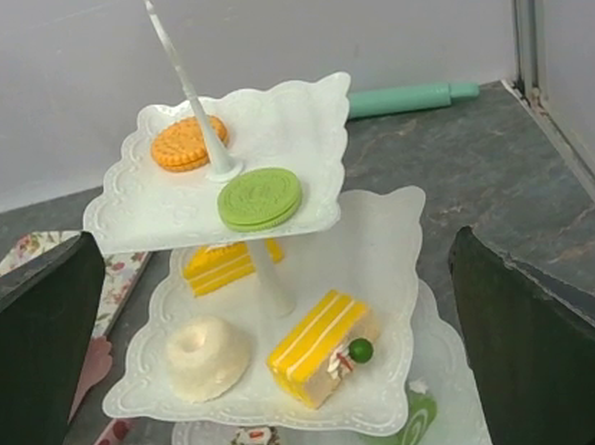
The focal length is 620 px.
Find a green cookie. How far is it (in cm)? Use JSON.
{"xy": [260, 195], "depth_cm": 32.3}
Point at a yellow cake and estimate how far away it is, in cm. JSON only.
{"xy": [312, 365], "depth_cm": 35.3}
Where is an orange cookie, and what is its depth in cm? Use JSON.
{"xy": [180, 154], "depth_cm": 37.4}
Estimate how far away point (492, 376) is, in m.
0.12
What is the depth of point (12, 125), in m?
0.86
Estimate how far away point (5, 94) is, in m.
0.83
